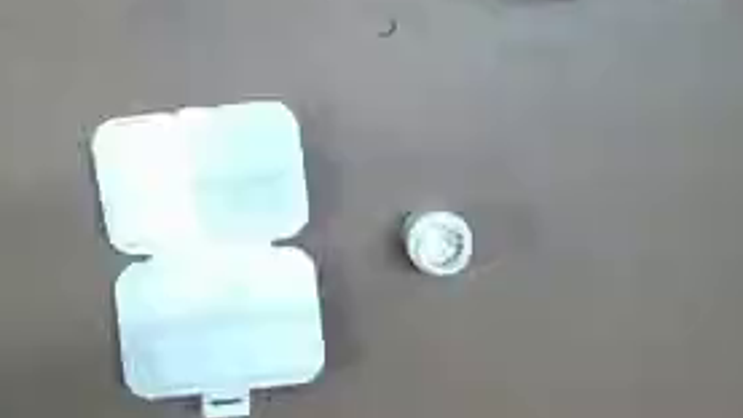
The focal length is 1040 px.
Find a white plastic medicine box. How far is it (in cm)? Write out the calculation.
Location: (218, 306)
Opposite edges: (192, 111), (230, 417)
Span in pixels = sqrt((230 - 192)^2 + (417 - 111)^2) = 308 px
True span: about 16.4 cm
Distance from the camera = focal length * true span / span in pixels = 1040 * 16.4 / 308 = 55.4 cm
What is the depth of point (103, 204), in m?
0.56
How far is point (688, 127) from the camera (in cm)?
56.6
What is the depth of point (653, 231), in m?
0.57
